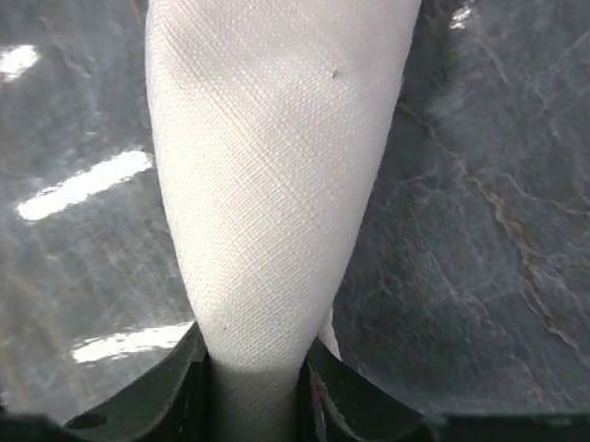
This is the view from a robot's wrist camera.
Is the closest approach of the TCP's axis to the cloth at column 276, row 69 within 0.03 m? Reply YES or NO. NO.
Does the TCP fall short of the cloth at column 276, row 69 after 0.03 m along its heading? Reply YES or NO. NO.
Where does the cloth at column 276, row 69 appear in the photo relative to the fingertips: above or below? Above.
